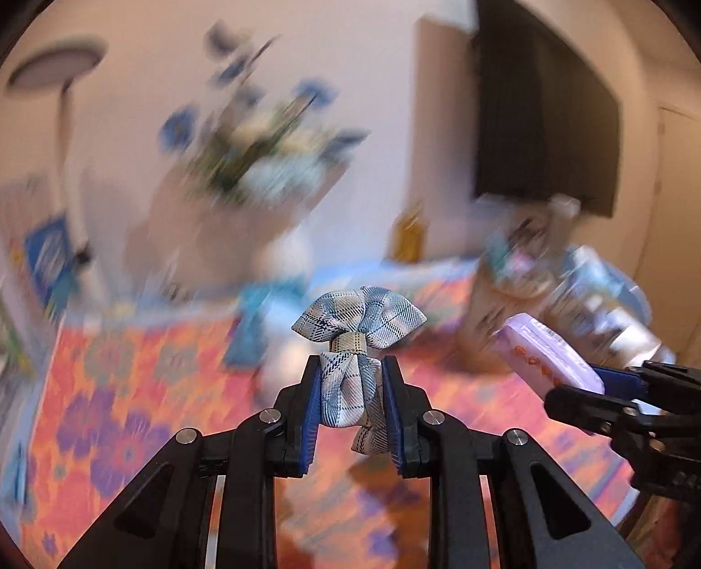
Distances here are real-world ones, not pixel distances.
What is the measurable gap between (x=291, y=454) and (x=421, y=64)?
1.996 ft

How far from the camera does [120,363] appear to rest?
271 millimetres

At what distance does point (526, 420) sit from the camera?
0.230m

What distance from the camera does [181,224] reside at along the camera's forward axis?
16.08 inches

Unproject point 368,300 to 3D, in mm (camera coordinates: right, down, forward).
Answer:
(9, 8, 139)

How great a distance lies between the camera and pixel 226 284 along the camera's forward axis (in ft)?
1.597

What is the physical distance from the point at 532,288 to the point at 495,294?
50 millimetres

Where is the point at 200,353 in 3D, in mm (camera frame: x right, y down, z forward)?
(-193, 88, 315)

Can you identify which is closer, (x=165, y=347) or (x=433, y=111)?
(x=165, y=347)

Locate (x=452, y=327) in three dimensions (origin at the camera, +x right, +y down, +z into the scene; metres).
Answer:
(0.147, 0.062, 0.381)

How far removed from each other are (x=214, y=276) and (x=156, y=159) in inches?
9.51

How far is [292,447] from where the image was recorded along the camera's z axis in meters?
0.067

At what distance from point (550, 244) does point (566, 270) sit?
84 mm

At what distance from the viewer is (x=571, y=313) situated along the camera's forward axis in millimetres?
301

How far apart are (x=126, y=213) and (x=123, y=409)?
327mm

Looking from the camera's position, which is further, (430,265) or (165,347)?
(430,265)

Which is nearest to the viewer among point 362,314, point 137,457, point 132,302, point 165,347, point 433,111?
point 362,314

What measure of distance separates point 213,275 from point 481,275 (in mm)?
439

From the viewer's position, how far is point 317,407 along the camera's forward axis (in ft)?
0.317

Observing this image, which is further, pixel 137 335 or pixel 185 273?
pixel 185 273

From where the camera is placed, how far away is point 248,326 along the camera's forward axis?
31.1 cm

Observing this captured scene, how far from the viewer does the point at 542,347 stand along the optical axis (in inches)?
4.45

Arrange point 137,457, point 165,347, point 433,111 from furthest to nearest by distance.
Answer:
point 433,111 → point 165,347 → point 137,457
